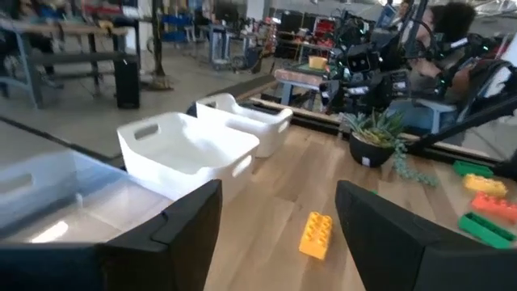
how far do the fingers have to go forward to get to the orange-yellow brick located at 313,247
Give it in mm. Leave out the unit.
162

what's the side-to-side gap from the fingers to the orange-yellow brick located at 313,247
Give it in mm.
54 right

From the gripper's perspective, how far above or below its aim is the orange-yellow brick located at 313,247 in mm?
168 down

